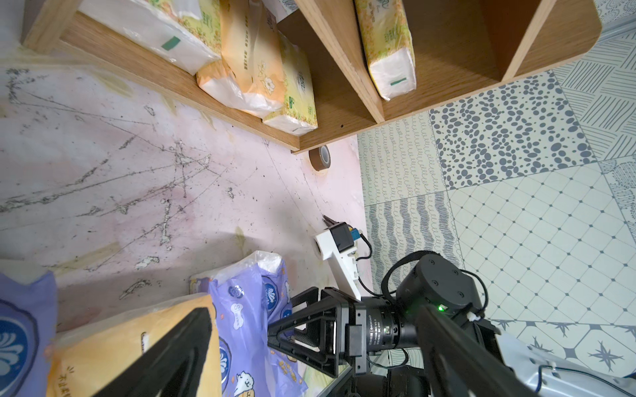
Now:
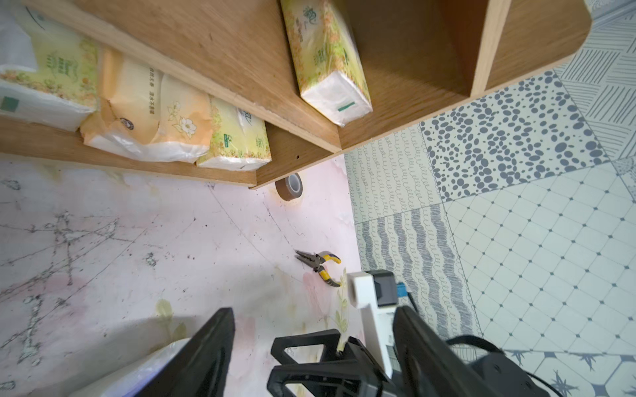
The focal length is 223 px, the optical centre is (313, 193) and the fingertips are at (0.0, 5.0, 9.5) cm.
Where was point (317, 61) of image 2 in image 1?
[387, 39]
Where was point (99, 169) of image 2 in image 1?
[200, 110]
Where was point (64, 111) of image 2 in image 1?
[200, 54]
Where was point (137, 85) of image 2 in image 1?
[237, 44]
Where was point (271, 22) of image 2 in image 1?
[345, 3]
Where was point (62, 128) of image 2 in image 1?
[186, 71]
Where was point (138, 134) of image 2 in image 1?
[239, 83]
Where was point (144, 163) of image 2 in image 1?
[231, 111]
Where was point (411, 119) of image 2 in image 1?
[449, 97]
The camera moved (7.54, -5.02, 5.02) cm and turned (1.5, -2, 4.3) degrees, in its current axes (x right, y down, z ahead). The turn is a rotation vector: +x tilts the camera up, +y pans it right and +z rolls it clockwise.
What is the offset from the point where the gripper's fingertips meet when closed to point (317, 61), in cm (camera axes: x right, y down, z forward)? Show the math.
Match in image 1: (387, 39)
Lens distortion: small
Without the rotation = (387, 39) rotated by (-1.5, 2, -4.3) degrees = (383, 40)
Shift in x = 383 - 317 = 66 px
Pixels from centre = 383 - 313 = 70 px
Depth = (focal length * move right - pixels from centre * move ahead) / shift = (223 * 7.54 - 70 * 5.02) / 66 = (1681.42 - 351.4) / 66 = 1330.02 / 66 = 20.2 cm
Right of the camera: about 0.3 cm
Down from the camera: about -11.2 cm
From the fingertips = (right, down, depth) - fingertips = (0.3, -11.2, 20.2) - (0.0, 5.0, 9.5) = (0.3, -16.2, 10.7) cm
Between the fingers? no
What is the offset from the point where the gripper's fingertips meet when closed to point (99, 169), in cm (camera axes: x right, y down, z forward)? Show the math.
Match in image 1: (200, 110)
Lens distortion: small
Without the rotation = (200, 110) rotated by (-1.5, 2, -4.3) degrees = (205, 126)
Shift in x = 205 - 99 = 106 px
Pixels from centre = 205 - 313 = -108 px
Depth = (focal length * move right - pixels from centre * move ahead) / shift = (223 * 7.54 - (-108) * 5.02) / 106 = (1681.42 - (-542.16)) / 106 = 2223.58 / 106 = 21.0 cm
Right of the camera: about -20.2 cm
Down from the camera: about -2.1 cm
From the fingertips = (right, down, depth) - fingertips = (-20.2, -2.1, 21.0) - (0.0, 5.0, 9.5) = (-20.2, -7.1, 11.5) cm
Between the fingers? no
